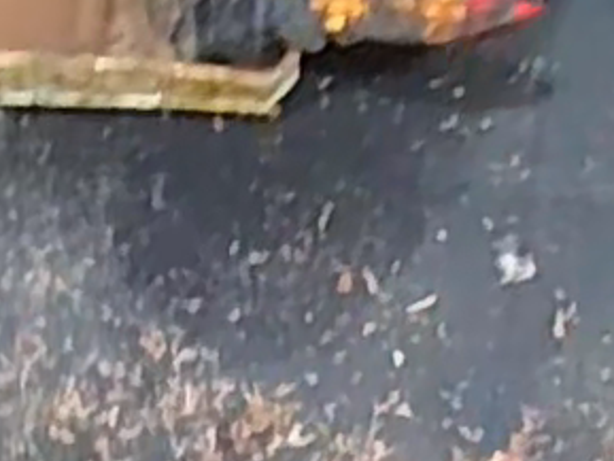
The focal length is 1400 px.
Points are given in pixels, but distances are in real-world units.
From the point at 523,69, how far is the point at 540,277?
0.074m

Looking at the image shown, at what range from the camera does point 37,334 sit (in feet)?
1.626

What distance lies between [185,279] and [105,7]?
99mm

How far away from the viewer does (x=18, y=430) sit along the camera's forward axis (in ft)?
1.604

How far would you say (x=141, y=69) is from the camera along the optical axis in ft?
1.473

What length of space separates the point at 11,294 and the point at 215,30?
0.406 ft

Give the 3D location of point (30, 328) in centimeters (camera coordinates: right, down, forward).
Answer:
(-9.8, 3.5, 49.6)

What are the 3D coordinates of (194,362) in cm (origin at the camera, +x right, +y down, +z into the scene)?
(-4.0, 4.7, 49.8)

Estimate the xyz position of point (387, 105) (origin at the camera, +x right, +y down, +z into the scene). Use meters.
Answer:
(0.028, -0.044, 0.494)

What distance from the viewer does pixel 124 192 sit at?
19.45 inches

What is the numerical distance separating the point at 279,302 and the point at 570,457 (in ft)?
0.387

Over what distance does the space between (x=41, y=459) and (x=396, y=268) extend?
142mm

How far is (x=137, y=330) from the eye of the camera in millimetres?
498

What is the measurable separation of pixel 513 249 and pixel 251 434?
0.371 ft

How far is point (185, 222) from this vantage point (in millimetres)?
497

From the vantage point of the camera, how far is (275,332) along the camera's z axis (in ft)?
1.636

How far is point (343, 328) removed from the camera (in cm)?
50.0

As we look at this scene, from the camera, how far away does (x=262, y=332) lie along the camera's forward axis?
19.62 inches
